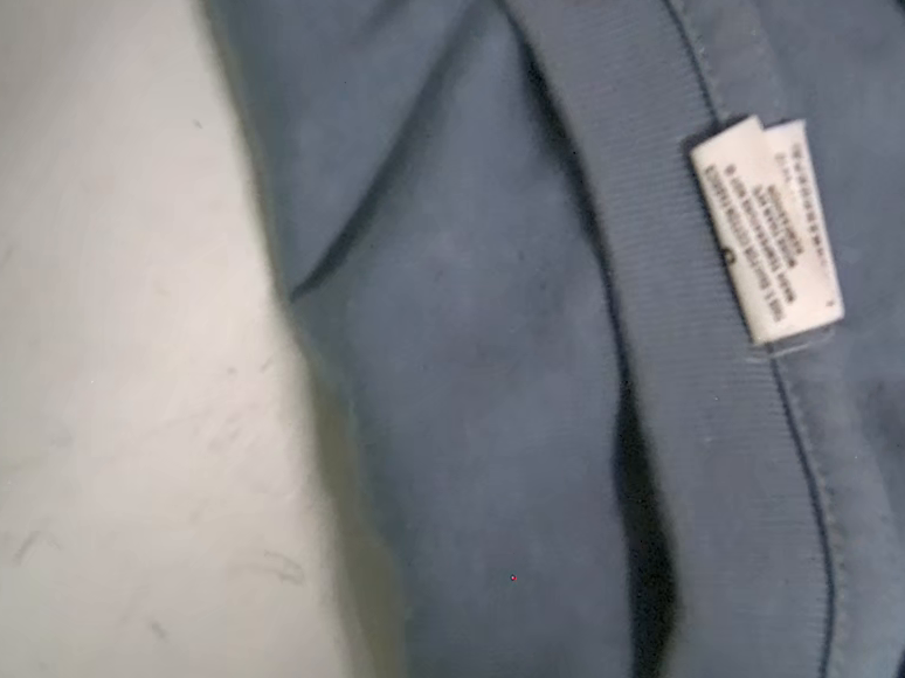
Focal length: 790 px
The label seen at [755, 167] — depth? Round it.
I'd estimate 10 cm.
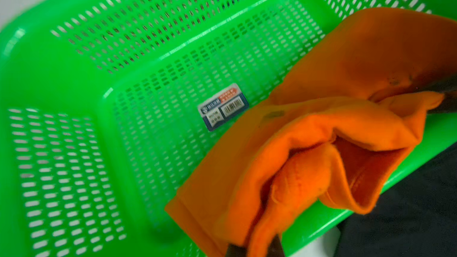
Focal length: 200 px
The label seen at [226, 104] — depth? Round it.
I'd estimate 23 cm.
